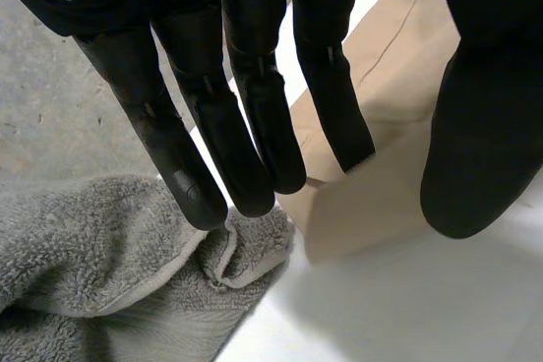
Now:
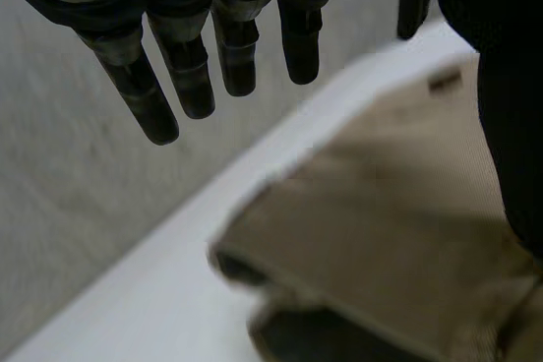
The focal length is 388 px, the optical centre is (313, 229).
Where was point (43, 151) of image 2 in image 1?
out of view
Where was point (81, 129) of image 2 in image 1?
out of view
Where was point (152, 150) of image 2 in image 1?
out of view
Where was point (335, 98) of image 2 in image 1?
out of view
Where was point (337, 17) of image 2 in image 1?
out of view
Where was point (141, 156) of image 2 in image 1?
out of view
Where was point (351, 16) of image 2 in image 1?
out of view
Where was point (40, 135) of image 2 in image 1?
out of view
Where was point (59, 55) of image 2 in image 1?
out of view
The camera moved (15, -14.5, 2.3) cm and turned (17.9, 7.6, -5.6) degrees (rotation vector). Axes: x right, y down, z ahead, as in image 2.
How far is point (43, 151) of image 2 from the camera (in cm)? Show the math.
Same point in image 1: out of view, so can't triangulate
Depth ~ 54.0 cm
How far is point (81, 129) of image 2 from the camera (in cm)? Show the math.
Same point in image 1: out of view, so can't triangulate
Depth ~ 56.5 cm
